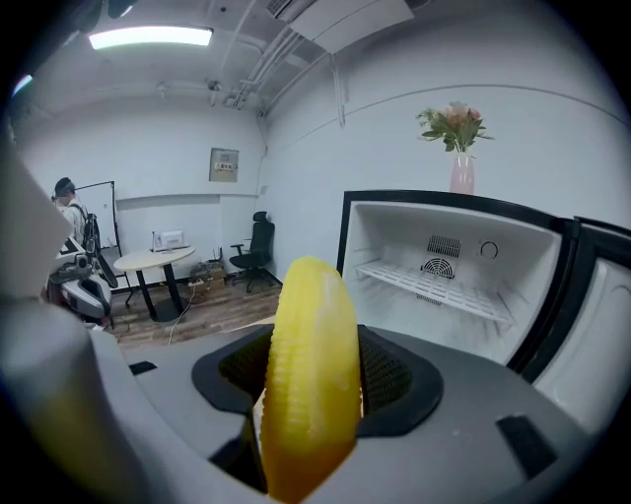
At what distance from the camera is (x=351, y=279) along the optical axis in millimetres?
371

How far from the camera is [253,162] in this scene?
234.2cm

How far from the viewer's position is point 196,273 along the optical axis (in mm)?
1971

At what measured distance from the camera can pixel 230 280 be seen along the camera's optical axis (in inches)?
94.14

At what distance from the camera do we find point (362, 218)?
0.332m

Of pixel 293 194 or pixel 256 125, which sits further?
pixel 256 125

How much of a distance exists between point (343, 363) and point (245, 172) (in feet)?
9.686

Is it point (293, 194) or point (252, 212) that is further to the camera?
point (252, 212)

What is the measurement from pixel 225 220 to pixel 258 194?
764mm

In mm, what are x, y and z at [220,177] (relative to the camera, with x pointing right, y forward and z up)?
(-1575, 2045, 1223)

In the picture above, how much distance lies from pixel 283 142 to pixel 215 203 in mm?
1456

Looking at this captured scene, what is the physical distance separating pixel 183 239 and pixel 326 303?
7.124 feet

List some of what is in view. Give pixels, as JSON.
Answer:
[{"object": "wire shelf", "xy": [434, 285]}]

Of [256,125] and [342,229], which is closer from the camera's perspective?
[342,229]

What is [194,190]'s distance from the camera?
6.015ft

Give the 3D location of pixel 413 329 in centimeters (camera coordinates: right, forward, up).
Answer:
(31.8, 40.8, -25.4)

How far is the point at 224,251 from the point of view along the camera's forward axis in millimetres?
2386

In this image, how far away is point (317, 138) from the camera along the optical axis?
137.5 centimetres
